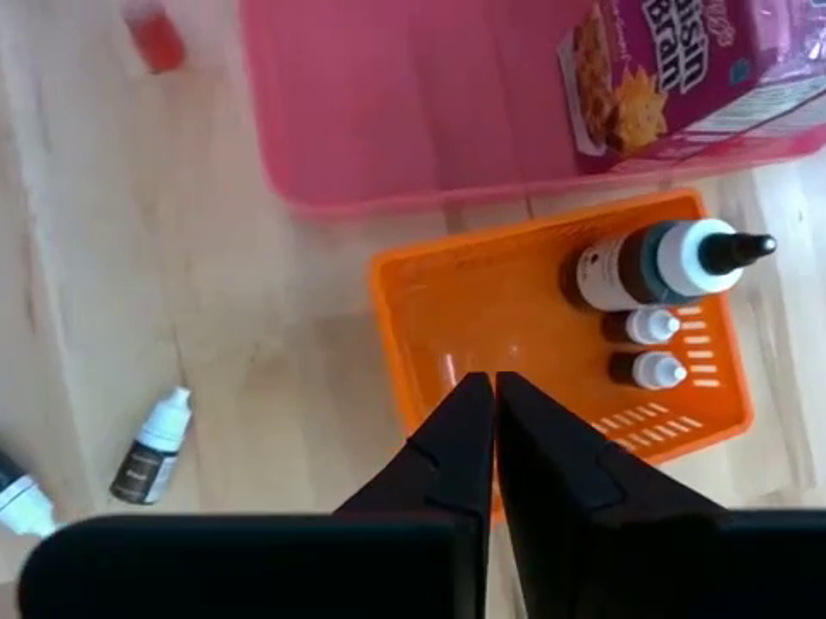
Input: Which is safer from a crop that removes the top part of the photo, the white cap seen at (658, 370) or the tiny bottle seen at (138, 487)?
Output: the tiny bottle
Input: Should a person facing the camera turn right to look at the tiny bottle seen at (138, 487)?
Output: yes
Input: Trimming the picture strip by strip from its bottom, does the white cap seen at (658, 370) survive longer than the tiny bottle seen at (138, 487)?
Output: yes
